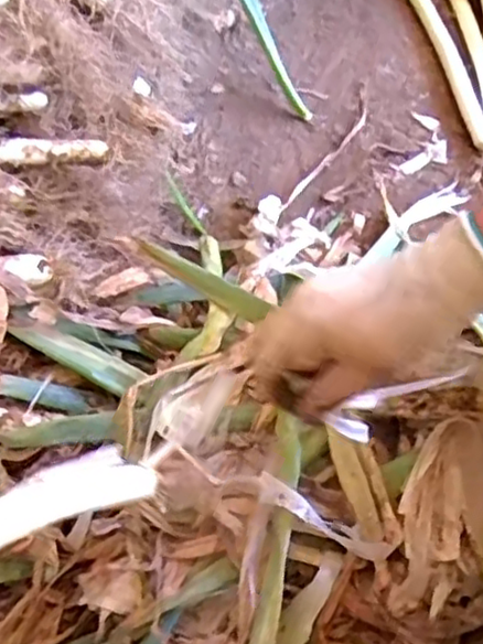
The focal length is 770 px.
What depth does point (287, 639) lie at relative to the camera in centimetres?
56.9

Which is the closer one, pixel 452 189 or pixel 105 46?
pixel 105 46

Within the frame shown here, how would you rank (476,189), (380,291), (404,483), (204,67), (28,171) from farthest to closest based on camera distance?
(204,67) → (476,189) → (28,171) → (404,483) → (380,291)

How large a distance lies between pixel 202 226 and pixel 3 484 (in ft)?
1.497

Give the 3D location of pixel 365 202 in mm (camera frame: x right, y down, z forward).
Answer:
(157, -150, 988)

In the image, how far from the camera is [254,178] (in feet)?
3.399

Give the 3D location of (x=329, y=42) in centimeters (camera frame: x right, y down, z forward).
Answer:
(12.8, -40.4, 116.4)

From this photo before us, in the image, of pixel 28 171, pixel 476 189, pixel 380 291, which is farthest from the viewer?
pixel 476 189

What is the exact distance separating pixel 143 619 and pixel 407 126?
0.744 m

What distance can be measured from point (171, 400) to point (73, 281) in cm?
14.0

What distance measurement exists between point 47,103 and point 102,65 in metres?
0.068

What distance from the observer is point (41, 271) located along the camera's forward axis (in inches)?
26.82

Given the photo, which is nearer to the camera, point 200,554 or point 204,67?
point 200,554

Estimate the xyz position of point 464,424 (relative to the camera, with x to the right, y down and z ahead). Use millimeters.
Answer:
(174, 79, 592)

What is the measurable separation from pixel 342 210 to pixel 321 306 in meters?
0.577

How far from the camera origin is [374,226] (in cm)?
99.0

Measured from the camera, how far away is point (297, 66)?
3.772 feet

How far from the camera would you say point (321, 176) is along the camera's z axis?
1026 millimetres

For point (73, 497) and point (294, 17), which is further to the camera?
point (294, 17)

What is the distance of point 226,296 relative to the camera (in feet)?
2.353

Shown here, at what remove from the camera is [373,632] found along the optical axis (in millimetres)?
589

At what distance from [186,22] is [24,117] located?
1.287ft

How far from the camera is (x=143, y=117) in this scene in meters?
0.772
